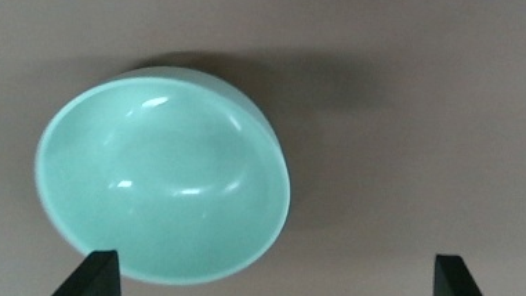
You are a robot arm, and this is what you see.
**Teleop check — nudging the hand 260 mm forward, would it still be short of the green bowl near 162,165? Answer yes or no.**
no

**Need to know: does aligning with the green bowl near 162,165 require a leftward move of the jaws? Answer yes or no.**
yes

